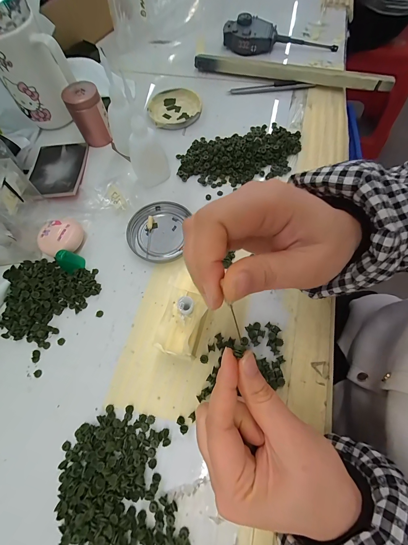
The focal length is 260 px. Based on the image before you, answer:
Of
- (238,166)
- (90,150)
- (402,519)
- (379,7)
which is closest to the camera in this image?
(402,519)

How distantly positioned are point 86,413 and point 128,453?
2.08 inches

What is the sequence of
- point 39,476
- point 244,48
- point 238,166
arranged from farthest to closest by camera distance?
point 244,48 > point 238,166 > point 39,476

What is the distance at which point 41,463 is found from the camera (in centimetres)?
22.0

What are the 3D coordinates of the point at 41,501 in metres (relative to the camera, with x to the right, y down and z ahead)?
(-0.132, 0.186, 0.208)

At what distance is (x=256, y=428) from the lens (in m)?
0.160

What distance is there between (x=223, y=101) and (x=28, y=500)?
1.684ft

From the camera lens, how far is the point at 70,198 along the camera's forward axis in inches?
12.82

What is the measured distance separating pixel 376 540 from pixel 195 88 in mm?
516

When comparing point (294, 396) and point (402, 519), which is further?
point (294, 396)

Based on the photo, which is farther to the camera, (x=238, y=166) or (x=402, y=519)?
(x=238, y=166)

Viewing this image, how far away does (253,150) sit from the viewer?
13.14 inches

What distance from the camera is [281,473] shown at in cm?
14.3

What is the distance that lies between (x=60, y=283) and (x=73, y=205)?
11.0cm

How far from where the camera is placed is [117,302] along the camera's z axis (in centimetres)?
27.5

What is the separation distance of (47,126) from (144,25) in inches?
10.61

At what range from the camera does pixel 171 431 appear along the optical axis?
224mm

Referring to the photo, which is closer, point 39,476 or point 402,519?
point 402,519

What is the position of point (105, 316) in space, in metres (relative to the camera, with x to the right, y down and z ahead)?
(-0.104, 0.046, 0.270)

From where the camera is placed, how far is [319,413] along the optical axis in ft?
0.734

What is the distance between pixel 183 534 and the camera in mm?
195

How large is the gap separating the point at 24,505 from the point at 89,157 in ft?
1.259

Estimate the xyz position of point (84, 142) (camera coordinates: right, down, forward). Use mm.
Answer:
(-171, -186, 368)
